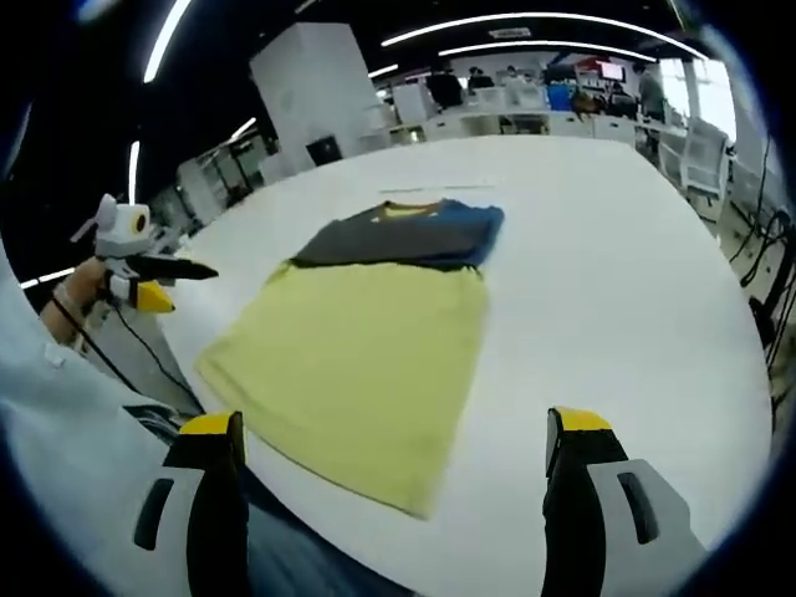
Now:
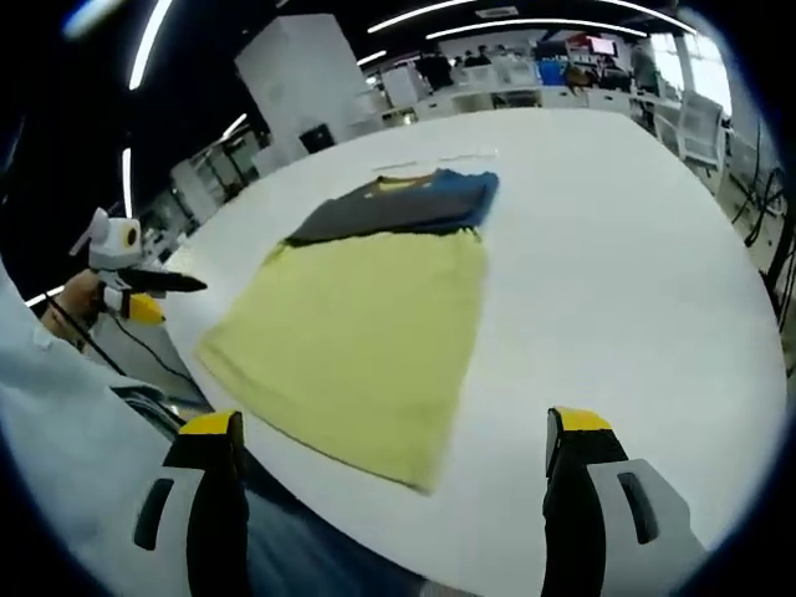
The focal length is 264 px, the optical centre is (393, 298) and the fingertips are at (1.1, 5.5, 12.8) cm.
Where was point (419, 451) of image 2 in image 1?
[417, 480]
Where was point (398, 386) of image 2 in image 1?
[399, 418]
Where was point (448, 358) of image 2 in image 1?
[447, 395]
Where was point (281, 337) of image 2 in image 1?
[285, 361]
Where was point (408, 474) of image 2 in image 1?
[406, 501]
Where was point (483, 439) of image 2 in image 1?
[478, 471]
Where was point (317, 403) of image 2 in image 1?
[320, 430]
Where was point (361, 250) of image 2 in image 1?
[365, 278]
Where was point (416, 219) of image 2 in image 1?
[420, 253]
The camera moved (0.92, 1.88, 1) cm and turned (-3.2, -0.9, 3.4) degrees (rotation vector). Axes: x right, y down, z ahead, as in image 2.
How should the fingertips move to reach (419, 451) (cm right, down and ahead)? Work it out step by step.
Match in image 1: (417, 480)
Lens distortion: too large to triangulate
Estimated depth ≈ 14.3 cm
Right of the camera ≈ 1.6 cm
Down from the camera ≈ 9.4 cm
From the fingertips = (right, down, depth) − fingertips = (1.6, 9.4, 14.3) − (1.1, 5.5, 12.8) = (0.5, 3.9, 1.5) cm
Between the fingers? no
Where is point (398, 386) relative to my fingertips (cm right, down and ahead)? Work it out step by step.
Match in image 1: (399, 418)
Lens distortion: too large to triangulate
Estimated depth ≈ 18.2 cm
Right of the camera ≈ 0.4 cm
Down from the camera ≈ 6.3 cm
From the fingertips = (right, down, depth) − fingertips = (0.4, 6.3, 18.2) − (1.1, 5.5, 12.8) = (-0.7, 0.8, 5.4) cm
Between the fingers? no
